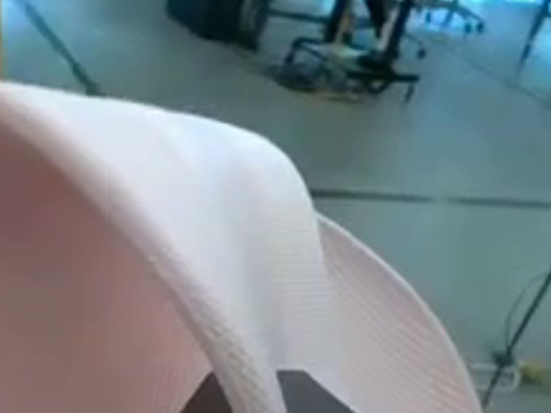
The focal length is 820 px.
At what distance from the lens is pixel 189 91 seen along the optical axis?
147.05 inches

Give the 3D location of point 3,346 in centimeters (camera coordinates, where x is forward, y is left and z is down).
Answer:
(14.0, 4.9, 2.5)

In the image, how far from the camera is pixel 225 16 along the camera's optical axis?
4679mm

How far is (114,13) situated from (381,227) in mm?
2349

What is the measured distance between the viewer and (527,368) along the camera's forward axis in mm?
2319

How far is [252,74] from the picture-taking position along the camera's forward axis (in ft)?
13.879

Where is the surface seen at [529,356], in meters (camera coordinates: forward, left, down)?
(2.401, -0.715, 0.431)

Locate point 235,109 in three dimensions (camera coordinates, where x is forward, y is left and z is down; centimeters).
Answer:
(367.8, 19.2, -42.7)

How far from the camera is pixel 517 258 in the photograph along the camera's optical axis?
306.4 centimetres

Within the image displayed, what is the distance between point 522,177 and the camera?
3.910 metres

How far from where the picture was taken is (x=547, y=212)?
3.582m

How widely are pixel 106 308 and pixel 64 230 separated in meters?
0.016

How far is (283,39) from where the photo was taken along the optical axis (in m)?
4.941

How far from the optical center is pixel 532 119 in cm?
486.8
